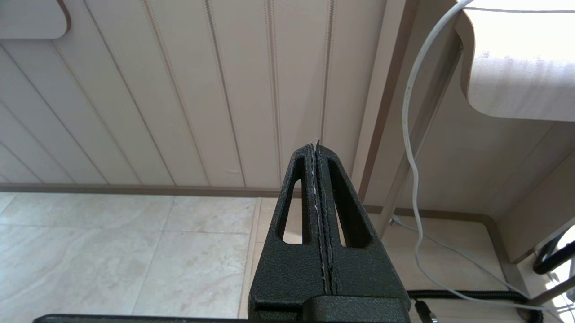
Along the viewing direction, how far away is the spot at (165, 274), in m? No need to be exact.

0.83

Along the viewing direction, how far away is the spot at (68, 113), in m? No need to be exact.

0.78

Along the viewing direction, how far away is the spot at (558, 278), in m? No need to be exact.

0.78

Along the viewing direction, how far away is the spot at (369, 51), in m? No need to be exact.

0.63

